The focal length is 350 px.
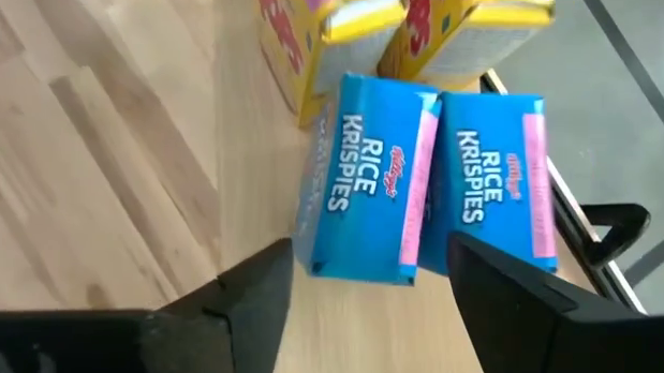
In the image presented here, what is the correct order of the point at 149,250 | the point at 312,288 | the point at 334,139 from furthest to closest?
the point at 149,250, the point at 312,288, the point at 334,139

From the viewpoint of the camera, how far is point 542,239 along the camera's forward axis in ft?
0.408

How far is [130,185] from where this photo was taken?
0.364 m

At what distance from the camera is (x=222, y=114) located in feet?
0.772

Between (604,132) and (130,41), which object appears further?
(604,132)

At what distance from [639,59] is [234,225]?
1858 millimetres

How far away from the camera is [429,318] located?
0.783 feet

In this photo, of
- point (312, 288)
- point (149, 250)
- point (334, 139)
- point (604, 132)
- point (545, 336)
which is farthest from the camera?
point (604, 132)

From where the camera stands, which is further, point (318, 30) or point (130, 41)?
point (130, 41)

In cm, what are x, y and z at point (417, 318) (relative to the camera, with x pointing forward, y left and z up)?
(23.8, -5.9, -9.1)

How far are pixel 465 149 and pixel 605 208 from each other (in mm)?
422

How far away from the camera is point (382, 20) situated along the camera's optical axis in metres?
0.130

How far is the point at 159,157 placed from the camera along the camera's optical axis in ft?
1.217

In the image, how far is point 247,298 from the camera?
66mm

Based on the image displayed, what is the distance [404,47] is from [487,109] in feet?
0.282

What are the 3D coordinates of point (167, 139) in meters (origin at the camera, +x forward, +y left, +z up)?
(0.374, 0.175, 0.050)

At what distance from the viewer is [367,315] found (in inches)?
9.19

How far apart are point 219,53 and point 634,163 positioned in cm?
168.7

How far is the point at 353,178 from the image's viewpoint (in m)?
0.116

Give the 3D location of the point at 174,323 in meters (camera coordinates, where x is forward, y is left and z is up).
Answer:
(0.044, 0.020, -0.017)

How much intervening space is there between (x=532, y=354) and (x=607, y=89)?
173.0 centimetres
